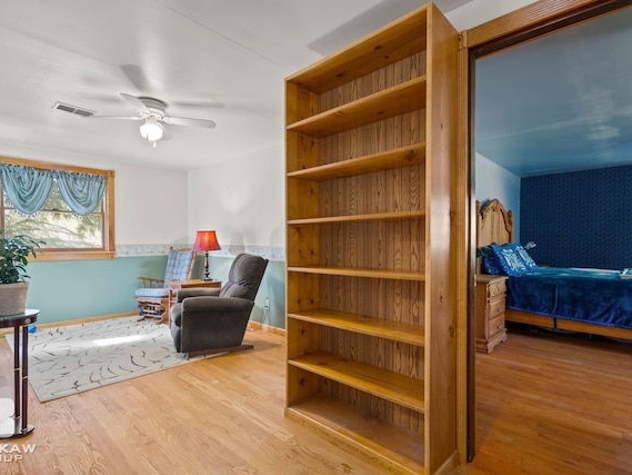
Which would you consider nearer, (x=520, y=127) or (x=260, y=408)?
(x=260, y=408)

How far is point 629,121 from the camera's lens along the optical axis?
11.3 ft

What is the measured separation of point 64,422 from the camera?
2097mm

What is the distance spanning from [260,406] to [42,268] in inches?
147

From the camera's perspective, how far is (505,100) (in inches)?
116

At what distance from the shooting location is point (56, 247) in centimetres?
442

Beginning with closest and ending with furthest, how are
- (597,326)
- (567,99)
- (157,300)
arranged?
(567,99) < (597,326) < (157,300)

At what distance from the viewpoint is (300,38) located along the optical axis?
2033 mm

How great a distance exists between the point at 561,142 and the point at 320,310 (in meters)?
3.91

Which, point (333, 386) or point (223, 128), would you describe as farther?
point (223, 128)

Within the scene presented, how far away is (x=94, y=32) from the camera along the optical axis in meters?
1.90

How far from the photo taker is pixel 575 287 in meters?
3.64

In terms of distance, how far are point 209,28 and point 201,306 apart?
2312mm

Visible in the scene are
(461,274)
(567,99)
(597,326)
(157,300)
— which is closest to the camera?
(461,274)

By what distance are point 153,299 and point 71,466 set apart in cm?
300

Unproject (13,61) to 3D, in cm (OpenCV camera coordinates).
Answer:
(-202, -117, 218)

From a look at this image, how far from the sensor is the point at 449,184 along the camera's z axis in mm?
1722

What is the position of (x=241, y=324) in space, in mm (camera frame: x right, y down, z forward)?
(-785, 908, 3479)

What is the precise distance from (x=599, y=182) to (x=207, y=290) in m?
6.44

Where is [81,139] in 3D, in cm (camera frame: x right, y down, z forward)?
(-280, -117, 391)

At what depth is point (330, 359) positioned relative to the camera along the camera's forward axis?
86.7 inches

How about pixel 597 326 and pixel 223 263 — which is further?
pixel 223 263

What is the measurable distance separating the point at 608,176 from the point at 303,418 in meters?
6.37
